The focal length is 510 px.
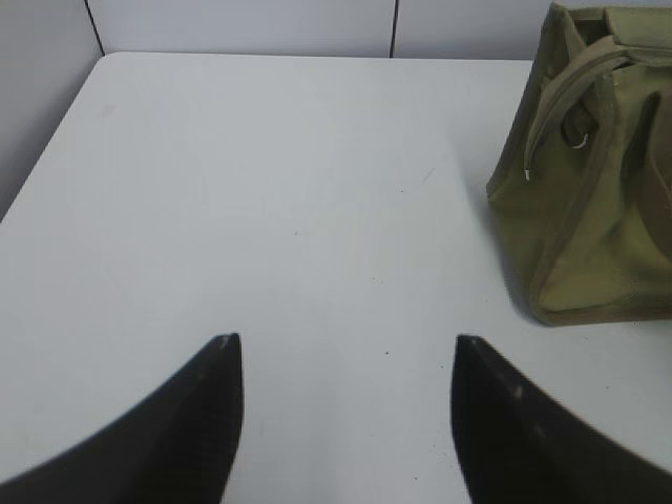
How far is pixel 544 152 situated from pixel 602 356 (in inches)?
6.64

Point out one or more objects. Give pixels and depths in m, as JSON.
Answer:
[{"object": "bag", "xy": [588, 180], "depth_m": 0.346}]

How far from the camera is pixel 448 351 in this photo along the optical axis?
412 millimetres

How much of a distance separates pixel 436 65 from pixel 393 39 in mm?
71

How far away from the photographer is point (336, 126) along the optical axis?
2.036ft

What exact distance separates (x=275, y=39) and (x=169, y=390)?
0.70 metres

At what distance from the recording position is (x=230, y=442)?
10.9 centimetres

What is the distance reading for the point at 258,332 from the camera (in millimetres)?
418

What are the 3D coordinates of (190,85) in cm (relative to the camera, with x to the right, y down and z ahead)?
(-19.3, -19.6, 67.1)

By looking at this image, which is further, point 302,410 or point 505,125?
point 505,125

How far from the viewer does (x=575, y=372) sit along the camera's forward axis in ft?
1.32

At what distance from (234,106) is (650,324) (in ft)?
1.64

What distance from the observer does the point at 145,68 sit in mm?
696

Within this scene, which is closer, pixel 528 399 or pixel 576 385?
pixel 528 399

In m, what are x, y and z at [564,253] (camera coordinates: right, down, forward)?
(0.166, 0.012, 0.382)

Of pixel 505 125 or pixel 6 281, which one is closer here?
pixel 6 281

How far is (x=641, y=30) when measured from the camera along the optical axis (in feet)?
1.06

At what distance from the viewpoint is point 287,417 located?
371 millimetres
